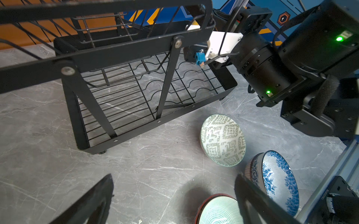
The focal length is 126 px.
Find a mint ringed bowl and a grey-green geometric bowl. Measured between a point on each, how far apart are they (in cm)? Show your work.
Mint ringed bowl: at (219, 211), depth ≈ 26.5 cm
Grey-green geometric bowl: at (223, 139), depth ≈ 35.7 cm
Offset in the image plane ≈ 13.0 cm
Depth offset = 35.7 − 26.5 = 9.2 cm
Straight-line distance = √(offset in the image plane² + depth offset²) = √(13.0² + 9.2²) = 15.9 cm
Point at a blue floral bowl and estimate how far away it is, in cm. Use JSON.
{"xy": [278, 182], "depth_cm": 30.8}
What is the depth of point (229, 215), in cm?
26.3
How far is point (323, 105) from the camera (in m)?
0.161
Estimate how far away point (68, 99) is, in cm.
25.4
